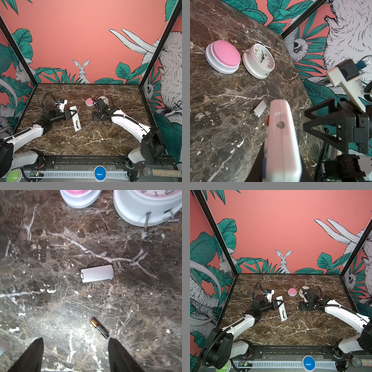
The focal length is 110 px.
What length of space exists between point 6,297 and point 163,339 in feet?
1.129

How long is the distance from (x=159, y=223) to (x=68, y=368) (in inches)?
12.51

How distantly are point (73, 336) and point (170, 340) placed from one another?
0.178 metres

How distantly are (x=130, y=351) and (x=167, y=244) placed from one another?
0.638 ft

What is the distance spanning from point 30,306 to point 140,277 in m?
0.239

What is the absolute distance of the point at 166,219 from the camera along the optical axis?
0.200 metres

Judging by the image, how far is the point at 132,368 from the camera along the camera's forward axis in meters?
0.064

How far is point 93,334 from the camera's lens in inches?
8.64

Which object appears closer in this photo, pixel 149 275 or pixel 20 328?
pixel 149 275

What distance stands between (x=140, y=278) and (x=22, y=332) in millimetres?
281

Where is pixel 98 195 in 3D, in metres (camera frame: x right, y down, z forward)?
(0.012, -0.151, 0.208)

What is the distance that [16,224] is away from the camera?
0.753 feet

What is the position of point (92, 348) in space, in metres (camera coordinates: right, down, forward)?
(0.001, 0.131, 0.220)

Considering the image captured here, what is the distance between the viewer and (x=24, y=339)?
23.1cm

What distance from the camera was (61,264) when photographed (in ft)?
0.731

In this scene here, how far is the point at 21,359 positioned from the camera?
60 mm

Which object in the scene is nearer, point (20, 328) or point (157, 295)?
point (157, 295)

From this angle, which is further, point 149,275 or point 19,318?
point 19,318

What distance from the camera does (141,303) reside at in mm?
213

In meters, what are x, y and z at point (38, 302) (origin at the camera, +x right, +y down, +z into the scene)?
(-0.120, 0.047, 0.228)

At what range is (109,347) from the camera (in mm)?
91
